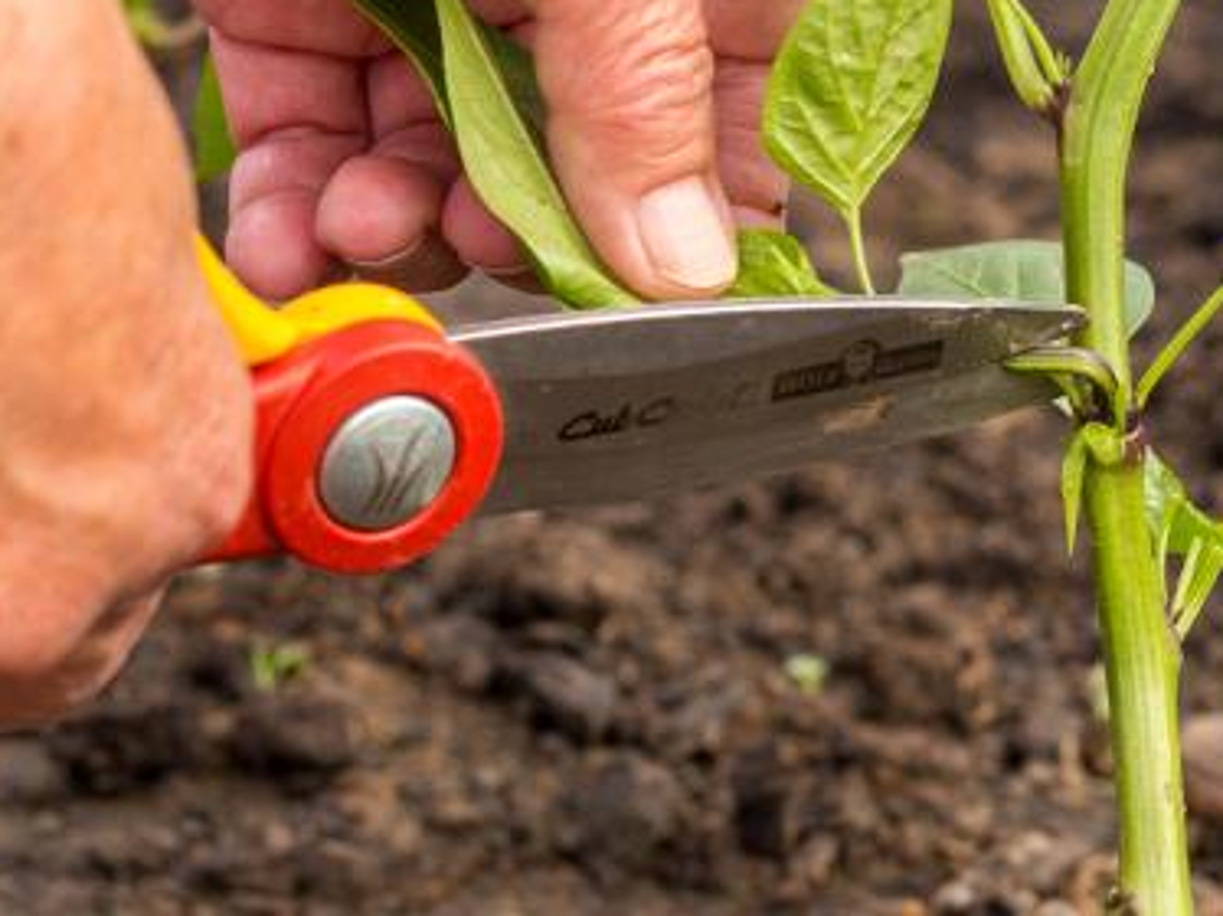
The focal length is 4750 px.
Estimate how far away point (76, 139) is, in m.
0.529
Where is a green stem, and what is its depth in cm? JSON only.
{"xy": [1146, 27], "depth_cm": 61.1}
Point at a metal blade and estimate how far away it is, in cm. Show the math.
Position in the image: (740, 390)
Opposite edges: (505, 417), (1080, 318)
Size in the image = √((1080 - 505)² + (417 - 318)²) = 583 px
True size ≈ 7.7 cm
Distance = focal length × true size / size in the image = 4750 × 7.7 / 583 = 62.7 cm
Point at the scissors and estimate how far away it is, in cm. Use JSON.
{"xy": [583, 410], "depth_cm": 61.3}
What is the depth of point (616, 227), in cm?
63.8
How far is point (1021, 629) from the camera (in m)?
0.821
